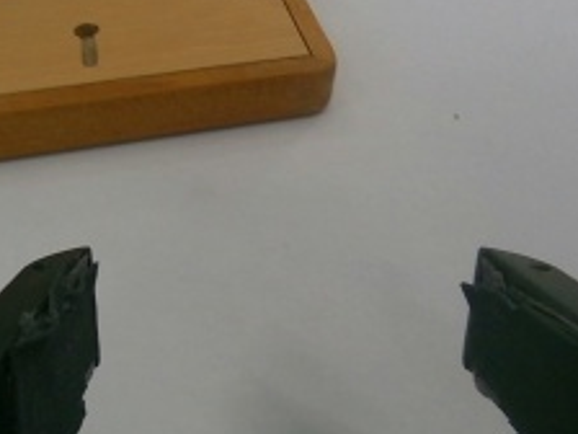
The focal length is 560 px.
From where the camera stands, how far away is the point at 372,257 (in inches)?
6.87

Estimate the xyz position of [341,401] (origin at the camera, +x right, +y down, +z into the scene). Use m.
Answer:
(0.013, 0.047, 0.143)

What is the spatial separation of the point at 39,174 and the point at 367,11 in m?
0.166

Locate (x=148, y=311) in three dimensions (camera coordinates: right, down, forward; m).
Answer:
(-0.040, 0.027, 0.156)

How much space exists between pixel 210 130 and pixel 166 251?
5.7cm

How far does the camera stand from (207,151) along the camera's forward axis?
20.1 cm

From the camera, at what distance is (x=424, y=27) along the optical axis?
263mm

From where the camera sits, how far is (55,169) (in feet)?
0.622

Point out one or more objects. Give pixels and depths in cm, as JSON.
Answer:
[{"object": "board", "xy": [76, 47], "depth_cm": 19.9}]

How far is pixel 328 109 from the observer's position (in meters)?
0.220

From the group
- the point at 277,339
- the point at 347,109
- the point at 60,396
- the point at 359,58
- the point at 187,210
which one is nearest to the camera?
the point at 60,396

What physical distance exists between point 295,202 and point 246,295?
4.0cm

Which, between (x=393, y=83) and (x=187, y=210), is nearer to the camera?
(x=187, y=210)

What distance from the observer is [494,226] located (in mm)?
186

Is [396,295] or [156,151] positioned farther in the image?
[156,151]

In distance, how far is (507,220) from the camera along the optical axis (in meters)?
0.188

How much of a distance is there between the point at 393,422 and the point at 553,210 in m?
0.095

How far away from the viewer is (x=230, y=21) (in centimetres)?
21.5
